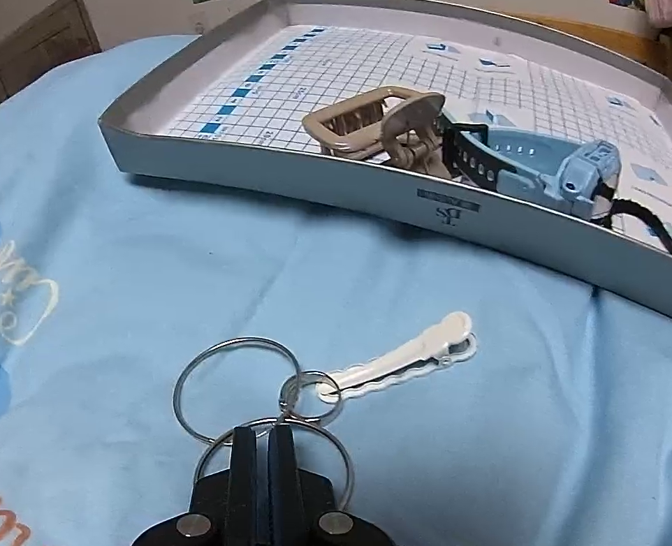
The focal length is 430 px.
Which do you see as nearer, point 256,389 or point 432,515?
point 432,515

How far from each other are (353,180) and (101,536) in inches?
5.82

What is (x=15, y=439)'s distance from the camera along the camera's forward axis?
0.117 metres

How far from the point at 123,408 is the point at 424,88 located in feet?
0.798

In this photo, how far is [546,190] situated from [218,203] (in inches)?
5.86

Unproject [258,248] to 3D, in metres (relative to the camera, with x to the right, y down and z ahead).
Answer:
(-0.033, -0.011, 0.185)

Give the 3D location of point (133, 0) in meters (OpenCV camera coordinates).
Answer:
(-0.585, -0.914, 1.077)

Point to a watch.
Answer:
[529,166]

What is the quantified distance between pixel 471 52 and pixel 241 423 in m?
0.315

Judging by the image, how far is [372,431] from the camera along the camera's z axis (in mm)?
123

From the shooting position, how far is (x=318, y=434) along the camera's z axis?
125mm

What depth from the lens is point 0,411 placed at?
130 mm

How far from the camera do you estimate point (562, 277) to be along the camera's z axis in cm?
15.7

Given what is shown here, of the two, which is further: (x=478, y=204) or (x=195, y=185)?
(x=195, y=185)

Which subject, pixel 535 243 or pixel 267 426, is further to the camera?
pixel 535 243

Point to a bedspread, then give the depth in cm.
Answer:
(493, 487), 10.0 cm

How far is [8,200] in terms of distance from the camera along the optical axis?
0.212 meters

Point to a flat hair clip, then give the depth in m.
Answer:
(402,359), 0.139 m

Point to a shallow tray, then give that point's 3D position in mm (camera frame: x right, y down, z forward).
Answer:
[389, 186], at (21, -32, 159)

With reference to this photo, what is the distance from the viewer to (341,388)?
0.137 meters

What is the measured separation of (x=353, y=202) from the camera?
0.174 m
